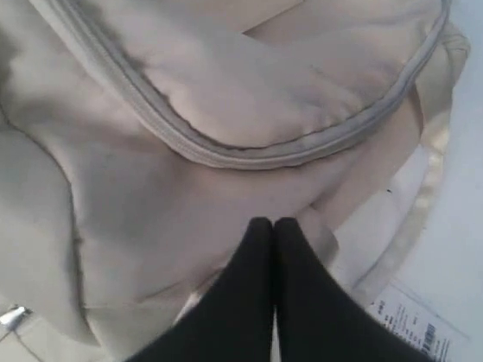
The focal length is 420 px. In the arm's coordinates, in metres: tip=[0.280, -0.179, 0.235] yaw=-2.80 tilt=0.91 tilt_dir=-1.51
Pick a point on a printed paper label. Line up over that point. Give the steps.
Printed paper label: pixel (415, 323)
Going straight down, the gripper lands at: (162, 325)
Gap right in the picture ≈ 0.222 m
Gap up in the picture ≈ 0.010 m
Picture right, in the arm's axes = (cos(yaw), sin(yaw)) = (cos(-2.80), sin(-2.80)) = (-0.942, -0.335)
Picture up, in the arm's axes = (-sin(yaw), cos(yaw)) = (0.335, -0.942)
Move = gap right × picture right + gap up × picture up = 0.222 × (-0.942, -0.335) + 0.010 × (0.335, -0.942) = (-0.206, -0.084) m
Target = tip + move = (0.280, -0.179) + (-0.206, -0.084) = (0.074, -0.263) m
Length of the move = √((-0.206)² + (-0.084)²) = 0.222 m
Lined up before moving (within 0.02 m)? 0.222 ≥ 0.02, so no
